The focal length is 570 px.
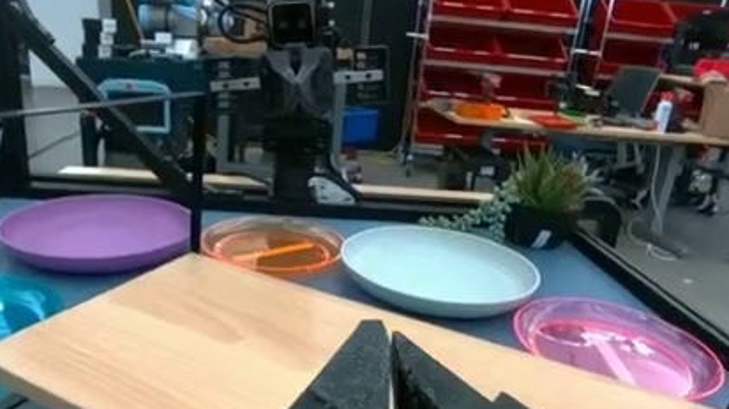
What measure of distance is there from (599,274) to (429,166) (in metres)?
3.353

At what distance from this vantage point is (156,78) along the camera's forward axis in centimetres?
255.1

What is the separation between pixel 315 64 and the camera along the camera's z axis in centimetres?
54.1

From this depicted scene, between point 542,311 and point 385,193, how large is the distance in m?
0.352

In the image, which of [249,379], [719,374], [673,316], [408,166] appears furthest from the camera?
[408,166]

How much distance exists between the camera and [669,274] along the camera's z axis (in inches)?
121.68

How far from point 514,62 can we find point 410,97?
71.1cm

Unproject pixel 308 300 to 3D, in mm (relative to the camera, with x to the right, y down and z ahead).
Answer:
(-43, 72, 422)

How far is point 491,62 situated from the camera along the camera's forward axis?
154.38 inches

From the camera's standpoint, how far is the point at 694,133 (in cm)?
327.7

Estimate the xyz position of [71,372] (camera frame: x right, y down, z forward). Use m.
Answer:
(-0.165, 0.095, 0.304)

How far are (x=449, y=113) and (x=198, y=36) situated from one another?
131.9 centimetres

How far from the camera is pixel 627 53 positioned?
4105 millimetres

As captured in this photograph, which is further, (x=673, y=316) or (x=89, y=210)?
(x=89, y=210)

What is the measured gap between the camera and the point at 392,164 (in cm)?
395.7

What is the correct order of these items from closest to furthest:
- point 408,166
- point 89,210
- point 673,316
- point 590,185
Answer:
1. point 673,316
2. point 89,210
3. point 590,185
4. point 408,166

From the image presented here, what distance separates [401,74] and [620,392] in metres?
4.006

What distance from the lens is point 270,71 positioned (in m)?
0.544

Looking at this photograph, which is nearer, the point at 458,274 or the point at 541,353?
the point at 541,353

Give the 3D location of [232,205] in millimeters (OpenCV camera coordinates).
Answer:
(-173, 2, 735)

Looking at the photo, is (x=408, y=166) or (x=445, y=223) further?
(x=408, y=166)

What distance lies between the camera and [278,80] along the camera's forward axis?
54.0 cm

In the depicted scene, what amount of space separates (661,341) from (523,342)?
127 millimetres
